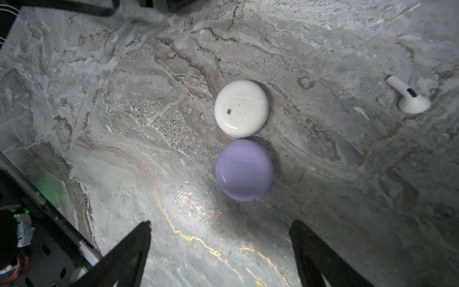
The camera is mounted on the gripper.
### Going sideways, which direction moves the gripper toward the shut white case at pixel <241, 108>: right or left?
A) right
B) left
A

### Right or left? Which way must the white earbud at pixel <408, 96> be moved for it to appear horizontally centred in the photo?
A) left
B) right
A

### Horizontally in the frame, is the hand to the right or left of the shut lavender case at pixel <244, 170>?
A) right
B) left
B

